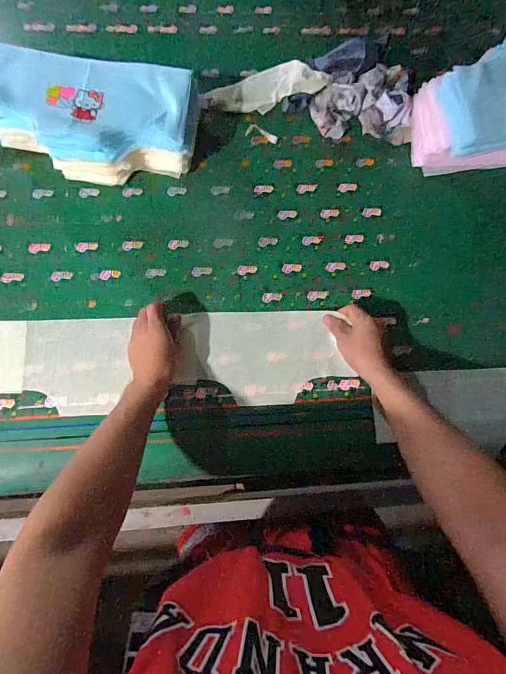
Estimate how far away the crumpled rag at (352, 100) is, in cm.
67.9
